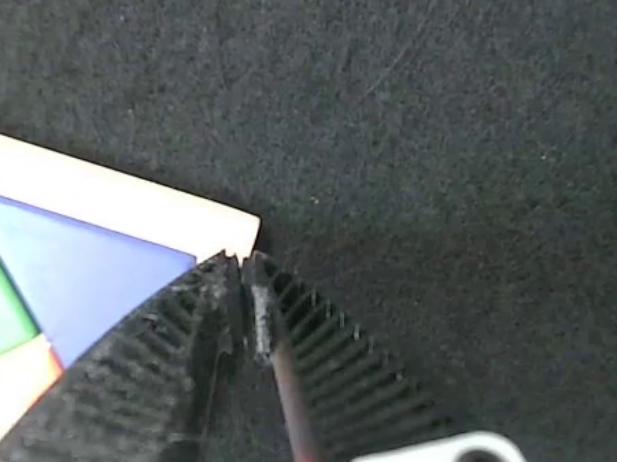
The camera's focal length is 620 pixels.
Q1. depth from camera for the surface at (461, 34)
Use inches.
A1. 5.1 in

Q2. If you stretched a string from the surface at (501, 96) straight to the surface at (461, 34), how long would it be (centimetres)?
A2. 1.6 cm

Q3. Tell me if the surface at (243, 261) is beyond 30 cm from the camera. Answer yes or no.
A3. no

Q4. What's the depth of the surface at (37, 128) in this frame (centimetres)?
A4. 13.1 cm

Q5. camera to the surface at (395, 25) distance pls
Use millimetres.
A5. 130 mm

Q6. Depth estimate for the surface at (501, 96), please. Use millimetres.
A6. 133 mm

